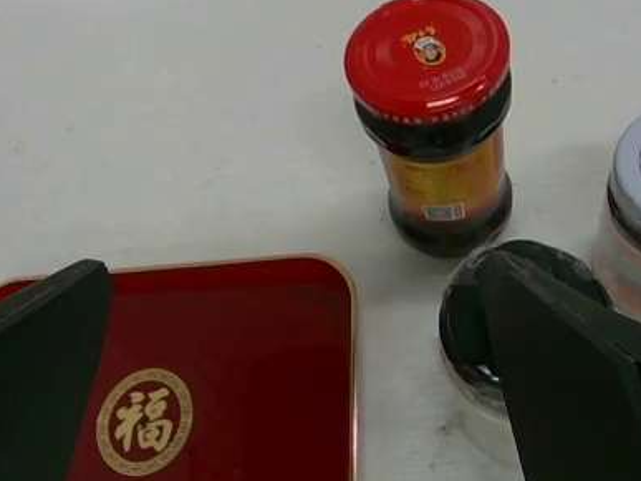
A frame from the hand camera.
<question>Tell me which of point (209, 97) and point (575, 128) sits nearer to the lens.</question>
<answer>I'd say point (575, 128).</answer>
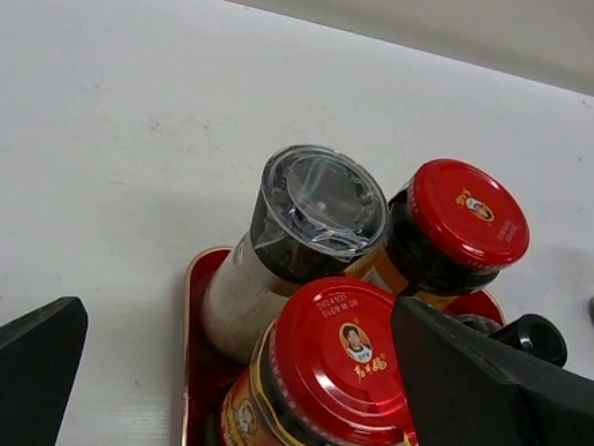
<question>Tell me which of point (364, 337) and point (35, 42) sits nearer to the lens.</question>
<answer>I'd say point (364, 337).</answer>
